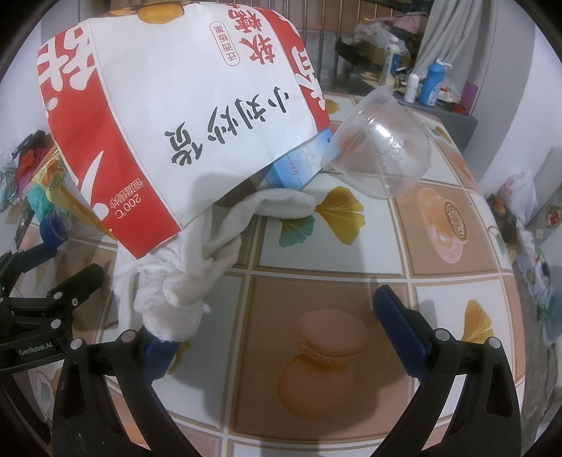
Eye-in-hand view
Input: Do you think the spot at x=247, y=387 or the spot at x=417, y=92 is closer to the camera?
Output: spot at x=247, y=387
Input: At what distance from the camera does the spot at x=439, y=288 appear? Answer in m.
Output: 0.118
Input: Find the depth of the spot at x=256, y=341. Answer in m.
Output: 0.110
